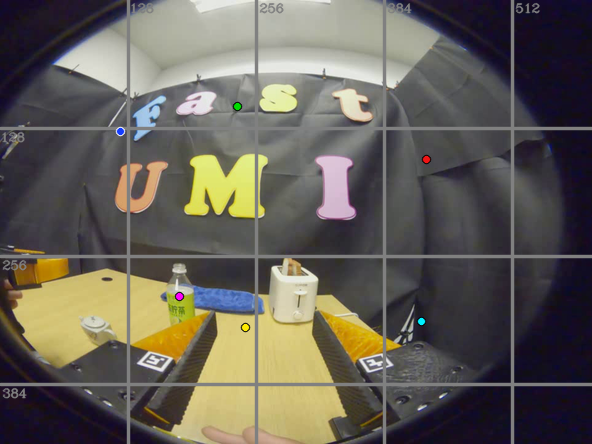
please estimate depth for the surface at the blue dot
85.9 cm
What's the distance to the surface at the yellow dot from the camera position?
47.4 cm
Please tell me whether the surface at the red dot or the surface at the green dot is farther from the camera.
The surface at the green dot
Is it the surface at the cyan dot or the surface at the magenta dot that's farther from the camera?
The surface at the cyan dot
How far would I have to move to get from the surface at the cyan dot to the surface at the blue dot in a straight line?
213.8 cm
